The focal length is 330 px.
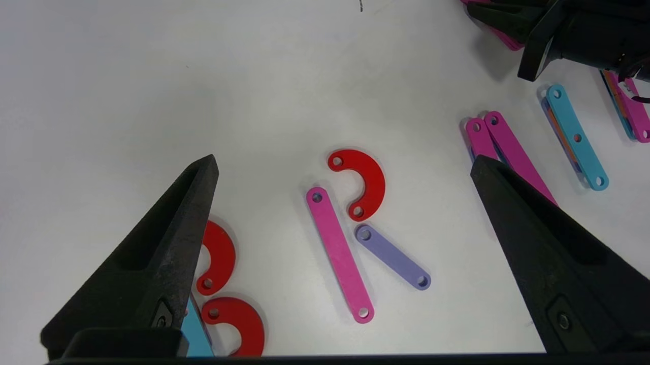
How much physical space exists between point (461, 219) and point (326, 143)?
154 millimetres

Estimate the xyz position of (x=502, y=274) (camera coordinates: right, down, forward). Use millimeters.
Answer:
(181, 95, 326)

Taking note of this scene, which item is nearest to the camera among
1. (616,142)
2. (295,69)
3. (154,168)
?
(154,168)

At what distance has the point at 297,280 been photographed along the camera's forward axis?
302 mm

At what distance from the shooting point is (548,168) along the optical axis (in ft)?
1.11

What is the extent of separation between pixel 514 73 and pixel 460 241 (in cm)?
18.5

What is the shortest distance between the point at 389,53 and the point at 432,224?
17.5cm

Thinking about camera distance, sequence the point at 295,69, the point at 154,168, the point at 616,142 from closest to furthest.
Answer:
the point at 154,168 → the point at 295,69 → the point at 616,142

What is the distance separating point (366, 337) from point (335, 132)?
0.646 feet

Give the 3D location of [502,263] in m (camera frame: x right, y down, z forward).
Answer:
(0.182, 0.084, 0.327)

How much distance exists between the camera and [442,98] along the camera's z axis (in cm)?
32.9

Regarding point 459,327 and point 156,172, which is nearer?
point 156,172

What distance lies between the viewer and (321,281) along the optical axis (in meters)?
0.30

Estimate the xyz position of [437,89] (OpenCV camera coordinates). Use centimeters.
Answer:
(11.7, -9.1, 32.8)

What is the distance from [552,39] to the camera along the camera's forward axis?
264 mm

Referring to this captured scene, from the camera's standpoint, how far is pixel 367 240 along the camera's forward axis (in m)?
0.31

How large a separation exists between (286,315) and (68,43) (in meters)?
0.31

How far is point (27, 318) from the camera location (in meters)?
0.27

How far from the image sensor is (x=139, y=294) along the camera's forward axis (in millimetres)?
68

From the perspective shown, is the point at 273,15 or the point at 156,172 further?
the point at 273,15

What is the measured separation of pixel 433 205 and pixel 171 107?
10.42 inches

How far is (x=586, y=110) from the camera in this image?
347 millimetres
